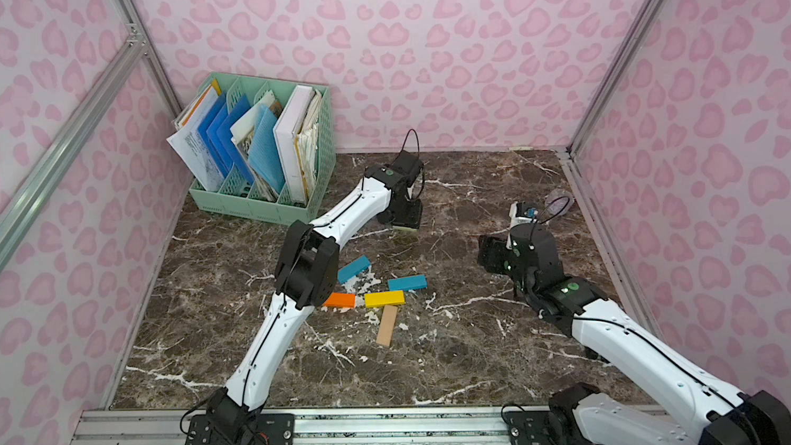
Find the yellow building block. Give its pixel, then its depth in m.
(395, 297), 0.916 m
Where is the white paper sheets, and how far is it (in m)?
(184, 138), 0.938 m
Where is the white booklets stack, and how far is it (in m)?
(295, 125), 0.938 m
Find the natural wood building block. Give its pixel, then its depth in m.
(385, 335), 0.870 m
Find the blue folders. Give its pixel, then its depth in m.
(216, 129), 0.981 m
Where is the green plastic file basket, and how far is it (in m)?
(258, 148), 0.925 m
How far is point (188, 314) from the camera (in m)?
0.91
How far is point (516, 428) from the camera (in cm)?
74.8
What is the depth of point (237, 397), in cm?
65.3
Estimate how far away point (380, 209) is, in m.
0.77
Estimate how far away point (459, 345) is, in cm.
86.1
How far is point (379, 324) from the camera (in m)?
0.89
